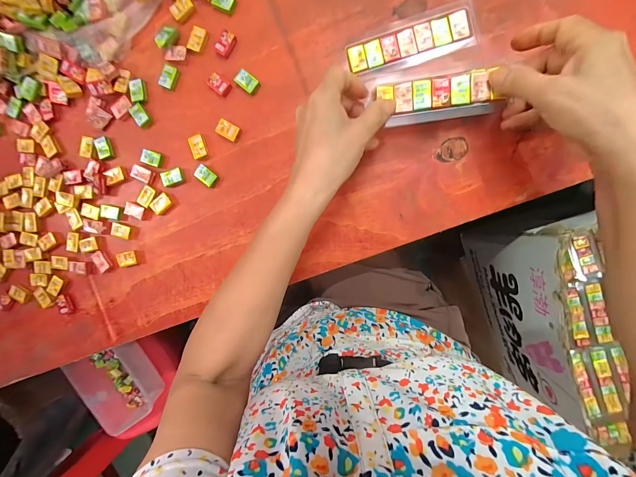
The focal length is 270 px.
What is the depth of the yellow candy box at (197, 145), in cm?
32.0
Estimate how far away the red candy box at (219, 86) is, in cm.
31.1
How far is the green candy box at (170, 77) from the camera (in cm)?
32.0
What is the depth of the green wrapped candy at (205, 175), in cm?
32.0
